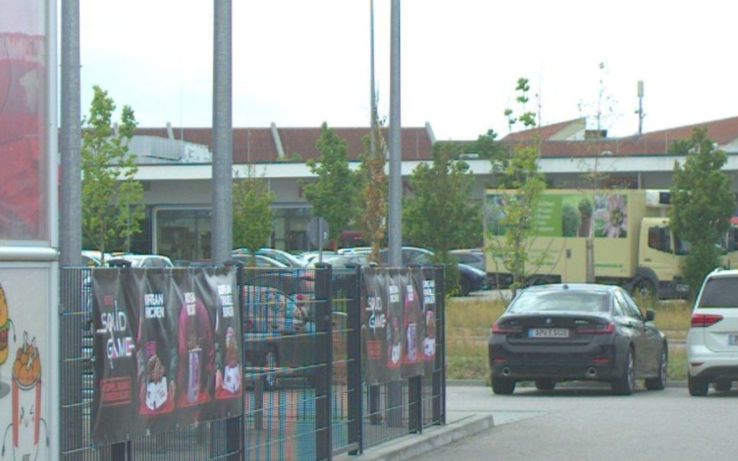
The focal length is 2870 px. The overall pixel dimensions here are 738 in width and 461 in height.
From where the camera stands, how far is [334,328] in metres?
17.9

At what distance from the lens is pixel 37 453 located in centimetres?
1190

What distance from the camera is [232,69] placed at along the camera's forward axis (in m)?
16.2

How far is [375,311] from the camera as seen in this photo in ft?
63.2

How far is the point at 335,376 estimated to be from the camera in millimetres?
17879

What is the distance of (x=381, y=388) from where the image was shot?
63.4 ft

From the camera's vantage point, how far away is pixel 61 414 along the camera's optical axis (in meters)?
12.2

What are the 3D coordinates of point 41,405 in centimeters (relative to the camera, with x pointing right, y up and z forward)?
(-137, -73, 1195)

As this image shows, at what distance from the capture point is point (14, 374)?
1158cm

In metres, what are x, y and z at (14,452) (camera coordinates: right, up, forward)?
(-1.44, -0.90, 11.63)

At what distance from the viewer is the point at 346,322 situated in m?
18.2
